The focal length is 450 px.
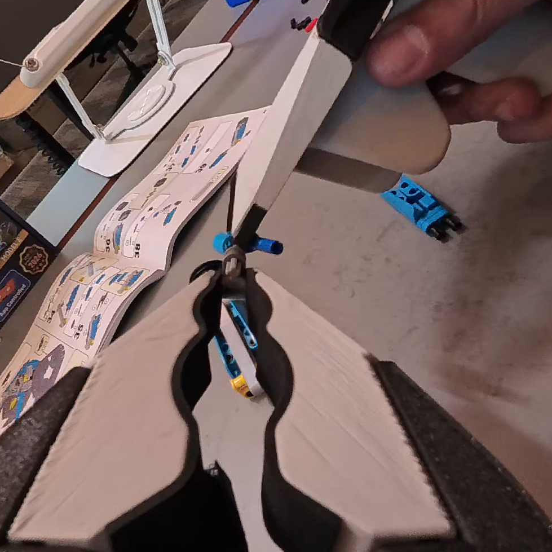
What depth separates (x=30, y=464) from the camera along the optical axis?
0.221 ft

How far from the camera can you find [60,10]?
448mm

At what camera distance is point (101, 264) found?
393 mm

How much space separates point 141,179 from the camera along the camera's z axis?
490mm

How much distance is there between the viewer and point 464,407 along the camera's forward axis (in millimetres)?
183

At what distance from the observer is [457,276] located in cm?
22.3

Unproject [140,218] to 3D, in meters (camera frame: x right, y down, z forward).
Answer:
(-0.122, -0.048, 0.401)

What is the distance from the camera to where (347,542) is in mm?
63

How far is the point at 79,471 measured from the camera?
0.219ft

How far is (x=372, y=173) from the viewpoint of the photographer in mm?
194
